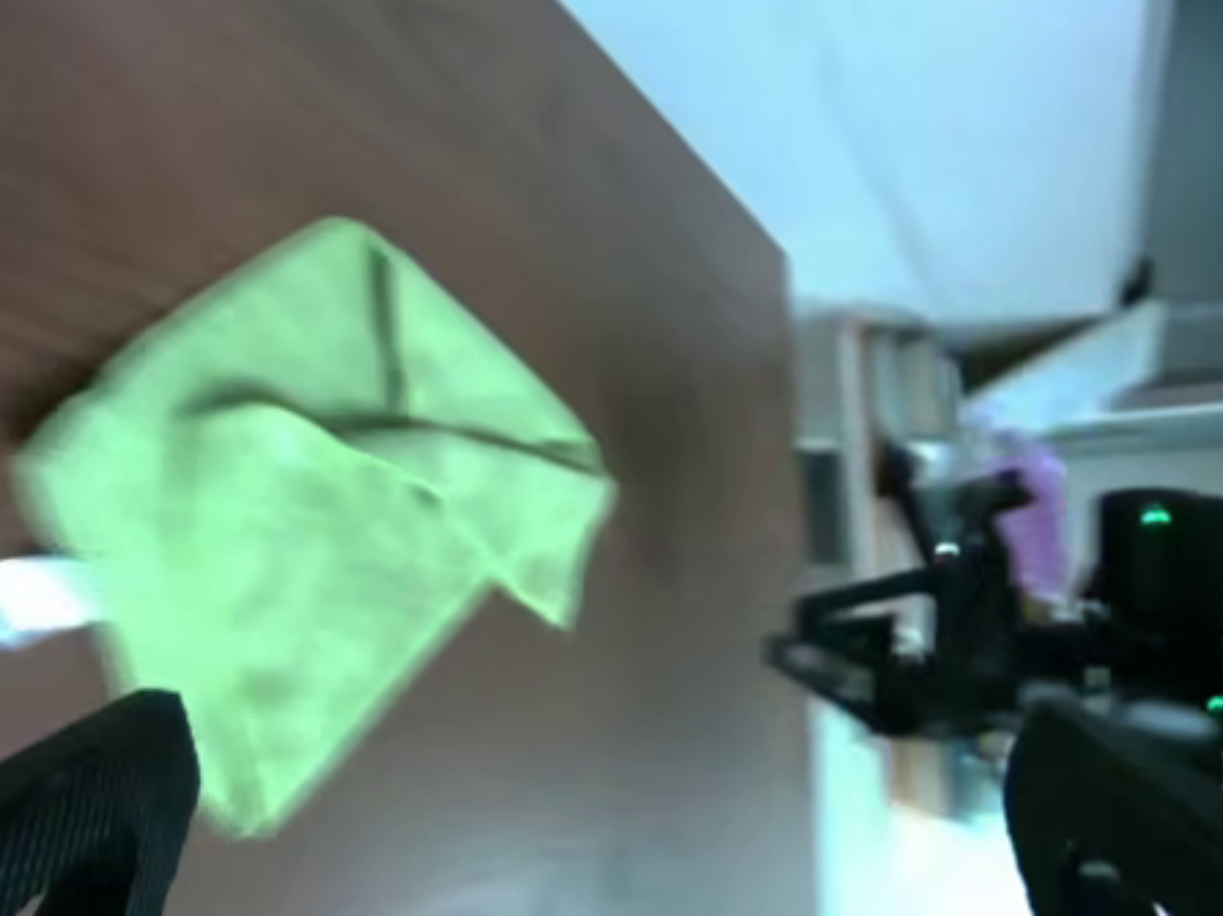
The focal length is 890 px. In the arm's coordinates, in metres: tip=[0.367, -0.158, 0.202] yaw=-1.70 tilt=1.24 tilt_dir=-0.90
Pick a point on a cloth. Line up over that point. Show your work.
Cloth: at (313, 467)
Where the gripper would land: left of the image
Offset right in the image ≈ 0.163 m
Offset up in the image ≈ 0.087 m
Image right, in the arm's axes = (cos(yaw), sin(yaw)) = (cos(-1.70), sin(-1.70)) = (-0.129, -0.992)
Image up, in the arm's axes = (-sin(yaw), cos(yaw)) = (0.992, -0.129)
Move = offset right * image right + offset up * image up = 0.163 * (-0.129, -0.992) + 0.087 * (0.992, -0.129) = (0.065, -0.173) m
Goal = tip + move = (0.367, -0.158) + (0.065, -0.173) = (0.432, -0.331) m
Distance to move = sqrt(0.065^2 + (-0.173)^2) = 0.185 m
Lined up before moving (within 0.02 m)? 0.185 >= 0.02, so no
